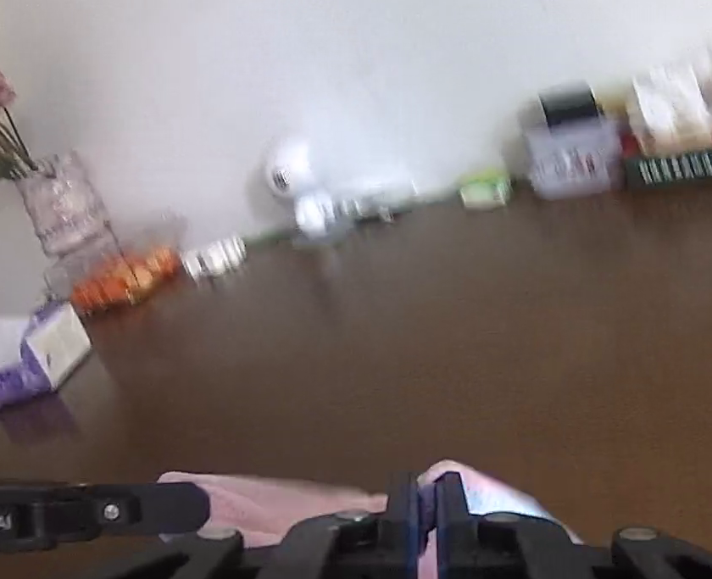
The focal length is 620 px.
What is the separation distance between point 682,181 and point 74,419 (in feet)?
2.106

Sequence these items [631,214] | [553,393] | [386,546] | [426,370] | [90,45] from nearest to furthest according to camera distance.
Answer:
[386,546], [553,393], [426,370], [631,214], [90,45]

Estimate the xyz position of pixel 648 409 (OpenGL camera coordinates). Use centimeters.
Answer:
(15.1, -6.1, -30.0)

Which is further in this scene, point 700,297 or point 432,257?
point 432,257

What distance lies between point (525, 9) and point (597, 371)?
46.8 centimetres

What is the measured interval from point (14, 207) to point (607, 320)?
1.317m

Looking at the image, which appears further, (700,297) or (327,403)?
(327,403)

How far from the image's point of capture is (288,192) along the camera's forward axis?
30.03 inches

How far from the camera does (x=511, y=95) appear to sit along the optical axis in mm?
696

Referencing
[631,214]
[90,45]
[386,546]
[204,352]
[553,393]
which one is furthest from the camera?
[90,45]

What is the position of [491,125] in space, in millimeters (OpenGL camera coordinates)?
(157, 198, -726)

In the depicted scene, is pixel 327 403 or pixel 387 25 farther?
pixel 387 25

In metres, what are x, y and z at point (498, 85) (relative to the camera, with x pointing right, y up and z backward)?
(0.161, 0.239, -0.696)

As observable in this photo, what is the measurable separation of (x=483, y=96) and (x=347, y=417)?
46.2cm

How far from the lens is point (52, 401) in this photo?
0.661 m

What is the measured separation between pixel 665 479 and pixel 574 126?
44.4 cm

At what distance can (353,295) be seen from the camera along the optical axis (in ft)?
1.941

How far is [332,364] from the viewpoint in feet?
1.580

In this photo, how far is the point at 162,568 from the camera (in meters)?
0.080

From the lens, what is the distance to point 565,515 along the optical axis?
261 mm

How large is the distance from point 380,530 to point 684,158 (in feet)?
1.826

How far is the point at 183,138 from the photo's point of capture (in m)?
0.940

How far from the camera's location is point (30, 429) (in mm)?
612
